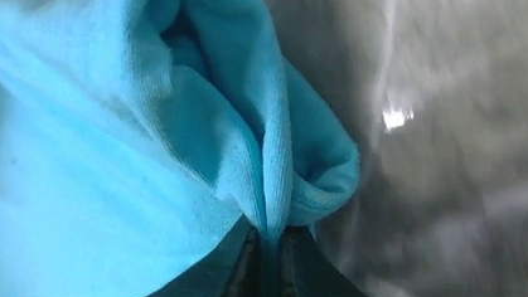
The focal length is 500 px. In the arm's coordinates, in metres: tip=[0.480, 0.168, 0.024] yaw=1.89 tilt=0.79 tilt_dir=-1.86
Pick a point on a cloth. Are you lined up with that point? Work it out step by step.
Cloth: pixel (122, 101)
Where the gripper would land, going straight down: (289, 210)
Error right in the picture ≈ -0.025 m
Error up in the picture ≈ 0.040 m
Picture right, in the arm's axes = (cos(yaw), sin(yaw)) = (cos(1.89), sin(1.89)) = (-0.314, 0.949)
Picture up, in the arm's axes = (-sin(yaw), cos(yaw)) = (-0.949, -0.314)
Move = error right × picture right + error up × picture up = -0.025 × (-0.314, 0.949) + 0.040 × (-0.949, -0.314) = (-0.030, -0.036) m
Goal = tip + move = (0.480, 0.168) + (-0.030, -0.036) = (0.450, 0.132) m
Length of the move = √((-0.030)² + (-0.036)²) = 0.047 m
Lined up (within 0.02 m)? 0.047 ≥ 0.02, so no
